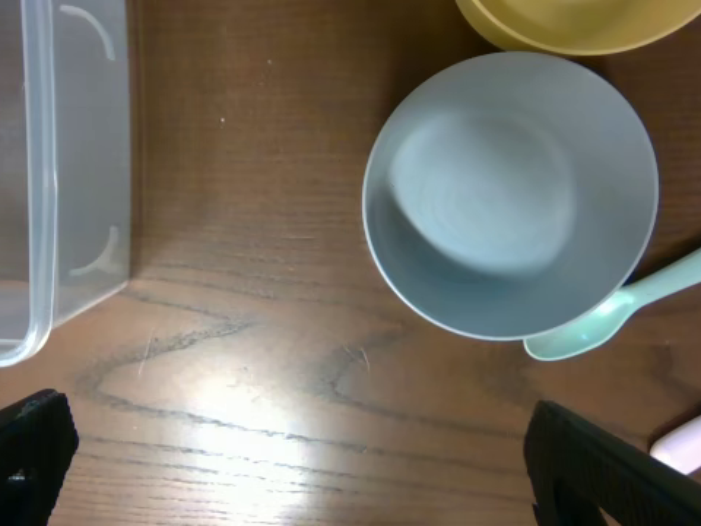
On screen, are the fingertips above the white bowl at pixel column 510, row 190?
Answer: No.
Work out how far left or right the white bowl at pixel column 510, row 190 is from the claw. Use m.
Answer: From here, 0.109m to the right.
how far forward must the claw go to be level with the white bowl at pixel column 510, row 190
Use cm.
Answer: The white bowl at pixel column 510, row 190 is 16.1cm ahead.
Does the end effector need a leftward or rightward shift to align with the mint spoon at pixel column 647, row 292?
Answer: My answer: right.
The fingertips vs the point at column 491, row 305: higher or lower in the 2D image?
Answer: In the 2D image, the fingertips appear lower than the point at column 491, row 305.
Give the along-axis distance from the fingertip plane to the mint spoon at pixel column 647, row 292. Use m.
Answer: Around 0.135m to go.
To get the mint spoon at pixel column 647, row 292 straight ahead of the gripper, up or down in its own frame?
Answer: The gripper should go down.
